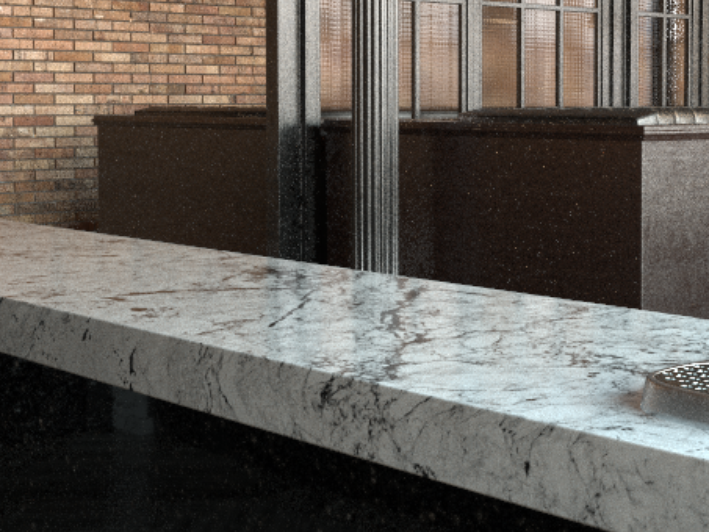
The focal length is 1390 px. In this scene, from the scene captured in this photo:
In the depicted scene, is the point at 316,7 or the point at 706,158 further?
the point at 316,7

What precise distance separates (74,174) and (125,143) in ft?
5.59

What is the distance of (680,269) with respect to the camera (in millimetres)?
5268

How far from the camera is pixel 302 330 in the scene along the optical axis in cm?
215

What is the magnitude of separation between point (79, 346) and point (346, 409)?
71 cm

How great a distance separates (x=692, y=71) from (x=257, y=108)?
2807 mm

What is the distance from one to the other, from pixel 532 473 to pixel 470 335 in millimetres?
552

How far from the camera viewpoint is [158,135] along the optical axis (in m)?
7.75

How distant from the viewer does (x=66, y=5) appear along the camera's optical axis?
946 cm

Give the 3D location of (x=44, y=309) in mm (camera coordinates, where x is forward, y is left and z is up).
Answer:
(2440, 522, -70)

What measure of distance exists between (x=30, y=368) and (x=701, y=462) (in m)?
1.88

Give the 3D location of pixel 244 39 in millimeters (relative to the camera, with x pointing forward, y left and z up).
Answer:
(10356, 812, 1682)

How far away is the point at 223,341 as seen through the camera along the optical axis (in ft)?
6.78

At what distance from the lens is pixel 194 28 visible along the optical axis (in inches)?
397

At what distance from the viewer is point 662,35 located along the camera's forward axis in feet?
27.1

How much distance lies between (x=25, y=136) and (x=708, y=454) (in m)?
8.47

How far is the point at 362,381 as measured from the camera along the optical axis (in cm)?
177

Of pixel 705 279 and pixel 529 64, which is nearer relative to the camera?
pixel 705 279

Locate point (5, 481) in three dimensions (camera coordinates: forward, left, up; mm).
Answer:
(3080, 731, -450)

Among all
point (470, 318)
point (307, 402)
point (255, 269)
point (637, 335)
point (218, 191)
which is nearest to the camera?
point (307, 402)

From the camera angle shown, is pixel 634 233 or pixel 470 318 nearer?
pixel 470 318

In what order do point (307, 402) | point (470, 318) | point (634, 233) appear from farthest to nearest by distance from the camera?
point (634, 233), point (470, 318), point (307, 402)

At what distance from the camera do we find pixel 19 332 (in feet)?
8.27
